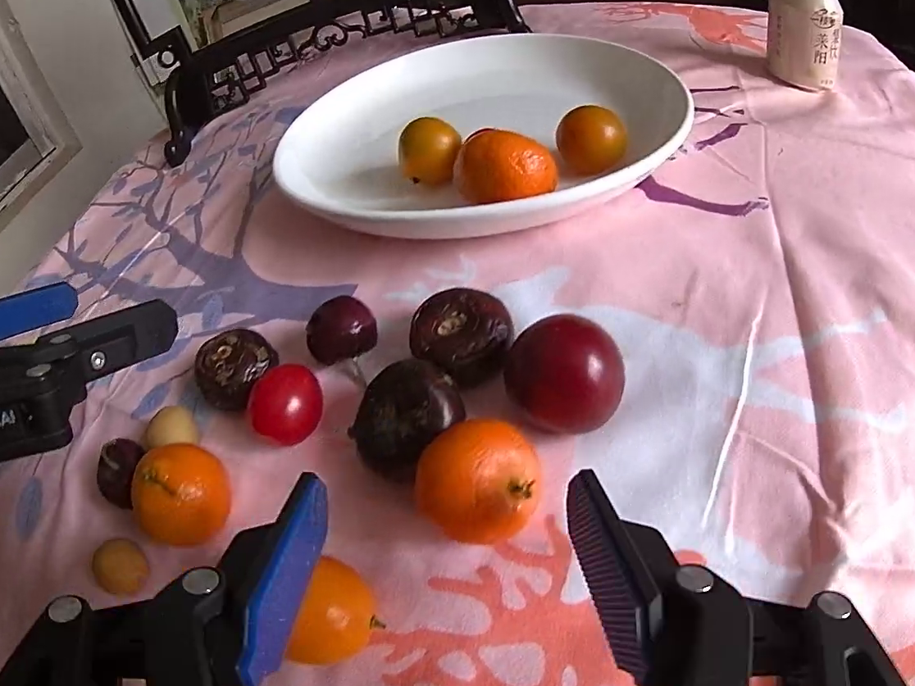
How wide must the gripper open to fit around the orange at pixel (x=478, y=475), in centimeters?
3.5cm

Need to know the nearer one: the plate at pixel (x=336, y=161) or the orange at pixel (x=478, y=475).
the orange

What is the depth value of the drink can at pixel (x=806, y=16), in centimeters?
24.1cm

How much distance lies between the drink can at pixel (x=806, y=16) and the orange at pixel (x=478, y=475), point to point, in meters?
0.398m

